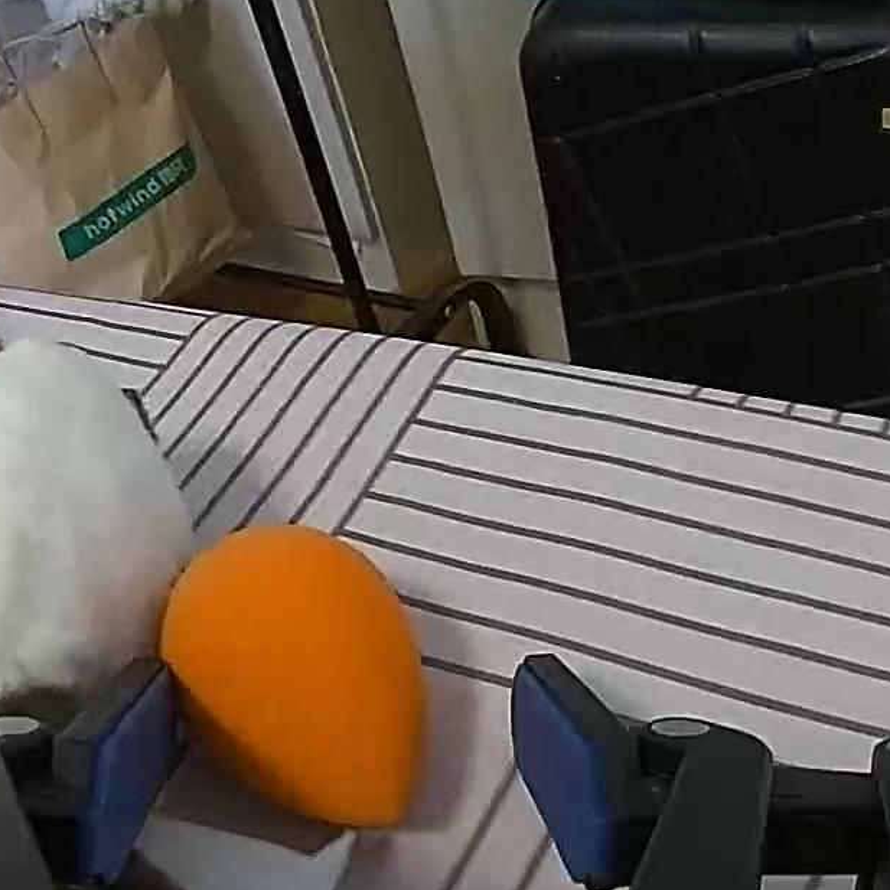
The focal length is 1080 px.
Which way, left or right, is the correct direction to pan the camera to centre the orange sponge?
Left.
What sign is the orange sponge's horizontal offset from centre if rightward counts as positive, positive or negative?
Negative.
